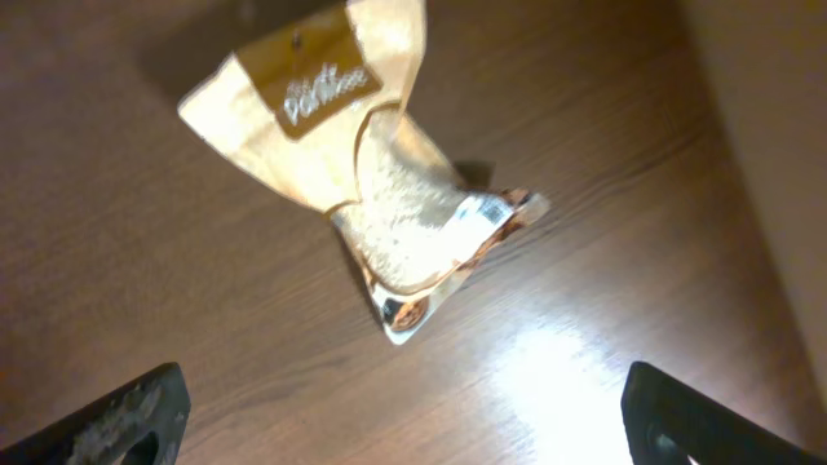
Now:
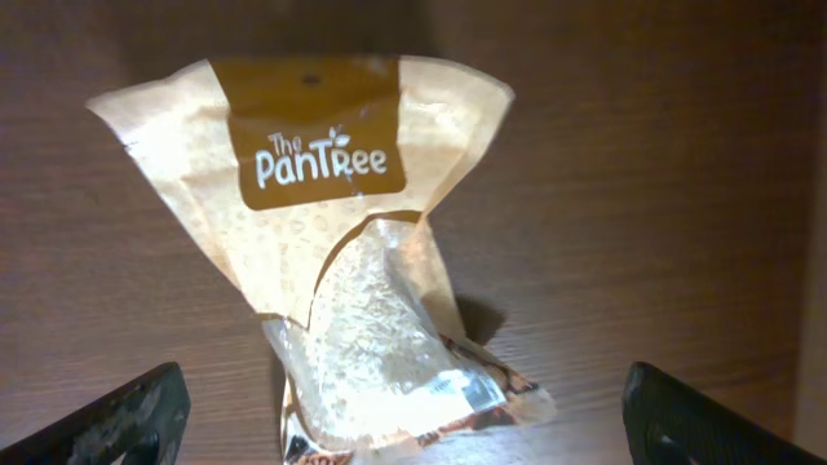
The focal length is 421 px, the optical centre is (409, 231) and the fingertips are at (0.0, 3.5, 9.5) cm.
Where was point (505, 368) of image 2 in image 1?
[504, 191]
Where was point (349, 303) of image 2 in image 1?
[382, 189]
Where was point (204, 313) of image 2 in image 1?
[287, 245]
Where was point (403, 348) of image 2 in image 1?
[429, 203]
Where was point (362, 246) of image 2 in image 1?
[372, 136]
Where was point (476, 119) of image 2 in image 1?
[409, 24]
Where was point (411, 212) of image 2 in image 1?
[394, 100]
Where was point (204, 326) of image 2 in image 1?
[291, 254]
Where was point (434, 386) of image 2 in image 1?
[459, 215]
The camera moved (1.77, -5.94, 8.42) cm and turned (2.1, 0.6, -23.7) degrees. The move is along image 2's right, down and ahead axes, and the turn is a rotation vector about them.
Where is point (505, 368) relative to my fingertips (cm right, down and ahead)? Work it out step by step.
Match in image 1: (504, 191)
Lens distortion: small
With the camera's turn undone = (504, 191) rotated by (-2.1, -0.6, 23.7) degrees = (504, 247)
Shift in y = 247 - 368 = -121 px
Pixels from centre = 247 - 231 = 16 px
Depth = (focal length * move down - pixels from centre * move ahead) / shift = (421 * (-5.94) - 16 * 8.42) / (-121) = (-2500.74 - 134.72) / (-121) = -2635.46 / (-121) = 21.8 cm
Right of the camera = (x - centre x) * depth / focal length = (505 - 409) * 21.8 / 421 = 5.0 cm
Down from the camera = (y - centre y) * depth / focal length = (368 - 231) * 21.8 / 421 = 7.1 cm
Offset = (right, down, depth) - fingertips = (5.0, 7.1, 21.8) - (0.0, 3.5, 9.5) = (5.0, 3.6, 12.3) cm
Between the fingers? no
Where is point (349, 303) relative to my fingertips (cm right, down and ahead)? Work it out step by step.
Match in image 1: (382, 189)
Lens distortion: small
With the camera's turn undone = (382, 189) rotated by (-2.1, -0.6, 23.7) degrees = (394, 196)
Shift in y = 196 - 303 = -107 px
Pixels from centre = 196 - 231 = -35 px
Depth = (focal length * move down - pixels from centre * move ahead) / shift = (421 * (-5.94) - (-35) * 8.42) / (-107) = (-2500.74 - (-294.7)) / (-107) = -2206.04 / (-107) = 20.6 cm
Right of the camera = (x - centre x) * depth / focal length = (349 - 409) * 20.6 / 421 = -2.9 cm
Down from the camera = (y - centre y) * depth / focal length = (303 - 231) * 20.6 / 421 = 3.5 cm
Offset = (right, down, depth) - fingertips = (-2.9, 3.5, 20.6) - (0.0, 3.5, 9.5) = (-2.9, 0.0, 11.1) cm
Between the fingers? no
